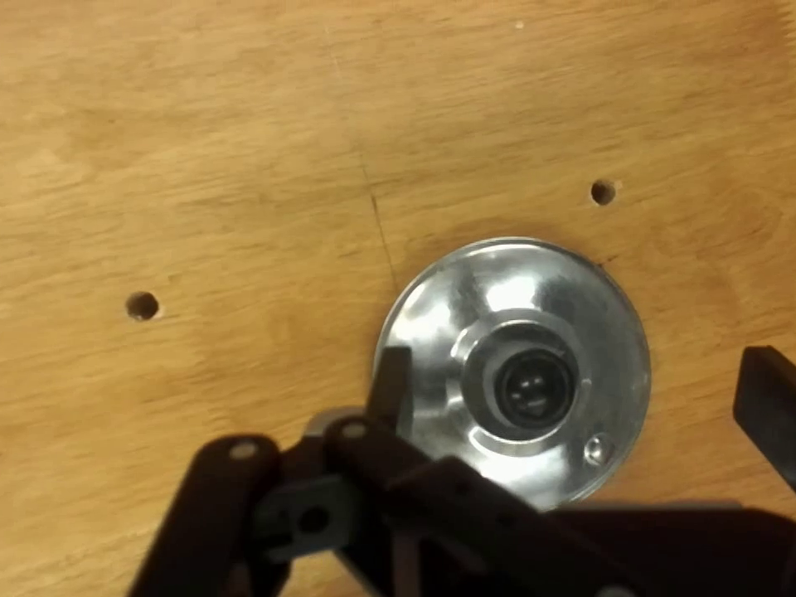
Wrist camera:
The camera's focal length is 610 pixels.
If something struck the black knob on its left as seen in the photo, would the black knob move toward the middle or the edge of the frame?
The edge
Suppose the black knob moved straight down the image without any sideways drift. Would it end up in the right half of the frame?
Yes
